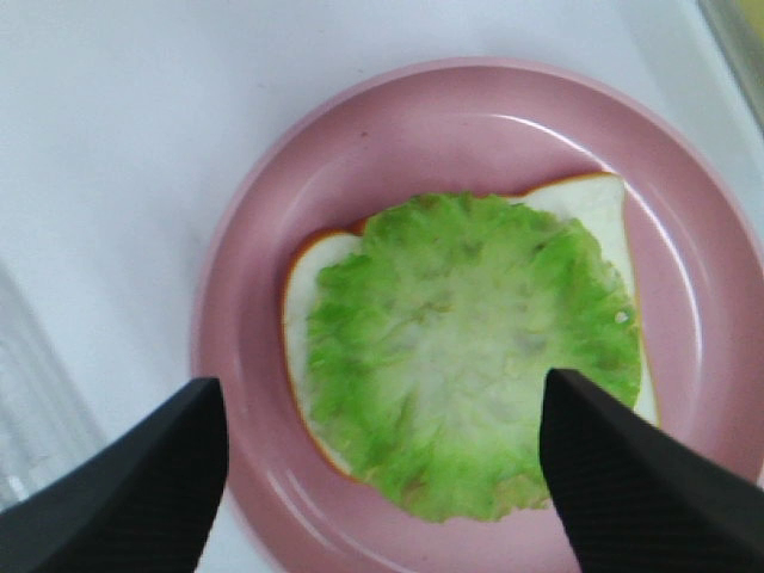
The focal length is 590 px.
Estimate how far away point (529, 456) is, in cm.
20.7
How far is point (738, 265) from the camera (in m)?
0.220
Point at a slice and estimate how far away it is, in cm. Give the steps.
Position in the image: (427, 322)
Endpoints: (292, 380), (638, 332)
Apparent span = √((638 − 292)² + (380 − 332)²) = 349 px
Physical span ≈ 12.2 cm
Distance from the camera = focal length × physical span ÷ apparent span = 590 × 12.2 ÷ 349 = 20.6 cm
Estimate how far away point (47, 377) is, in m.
0.217
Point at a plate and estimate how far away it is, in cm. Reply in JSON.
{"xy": [484, 125], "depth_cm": 22.4}
